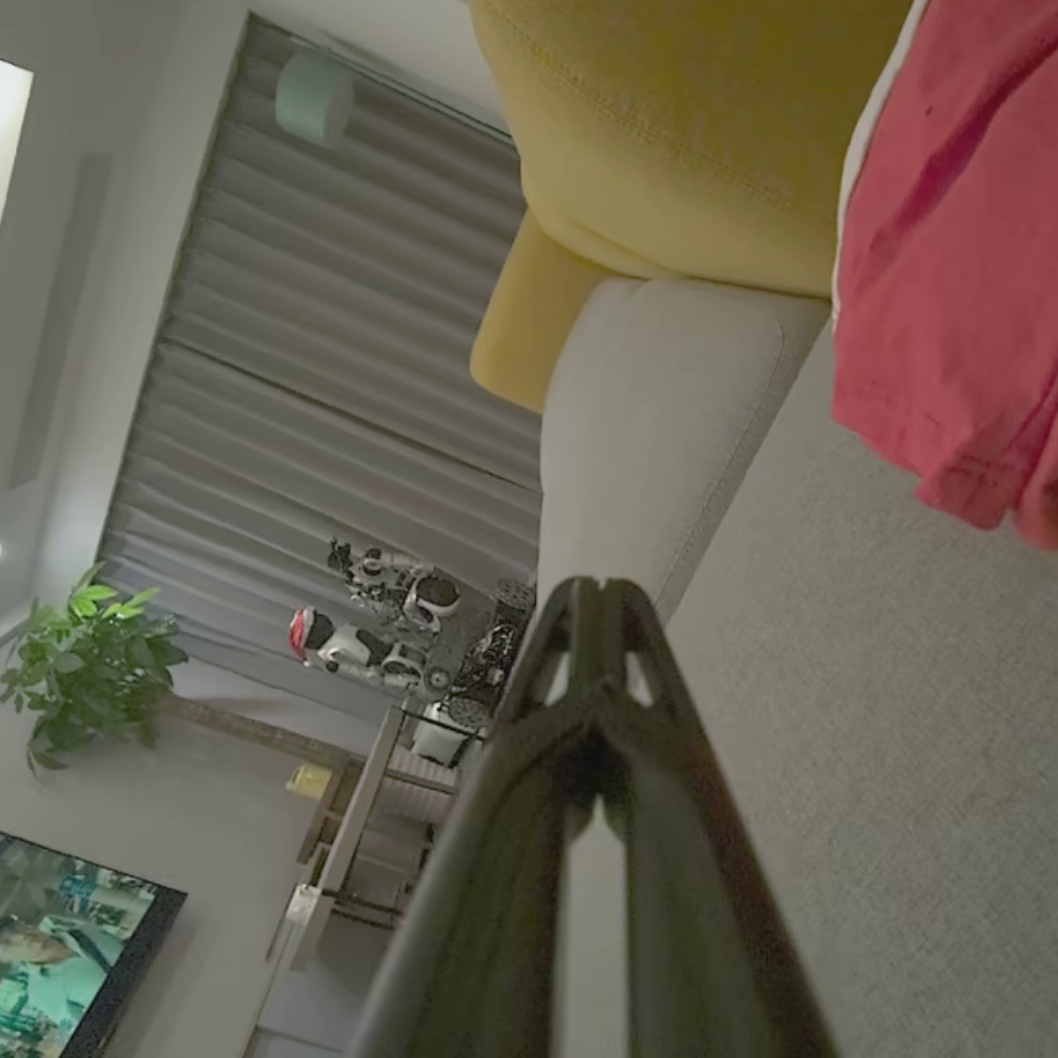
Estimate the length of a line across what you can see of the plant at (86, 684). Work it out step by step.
Actual span ≈ 75.2 cm
Opposite edges: (51, 768), (125, 594)
Span in the image = √((125 - 51)² + (768 - 594)²) = 189 px
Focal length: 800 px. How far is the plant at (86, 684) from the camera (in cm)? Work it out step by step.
Depth = focal length × actual span / span in the image = 800 × 75.2 / 189 = 318.3 cm
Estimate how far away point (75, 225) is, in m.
3.20
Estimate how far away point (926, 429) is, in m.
0.22
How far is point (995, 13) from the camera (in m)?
0.21
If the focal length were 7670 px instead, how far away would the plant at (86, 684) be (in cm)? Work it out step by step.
Depth = focal length × actual span / span in the image = 7670 × 75.2 / 189 = 3051.8 cm
